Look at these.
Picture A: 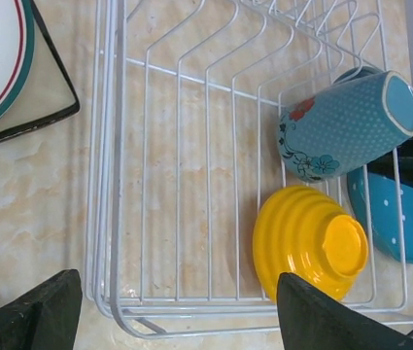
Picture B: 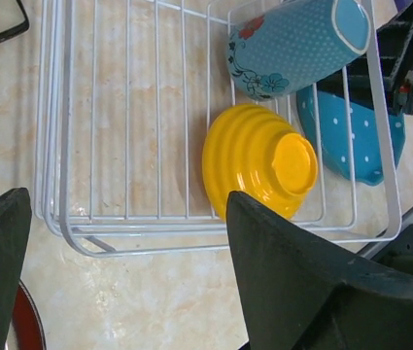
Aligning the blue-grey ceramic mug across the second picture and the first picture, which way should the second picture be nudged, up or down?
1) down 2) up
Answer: 1
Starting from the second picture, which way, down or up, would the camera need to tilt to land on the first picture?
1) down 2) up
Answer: 2
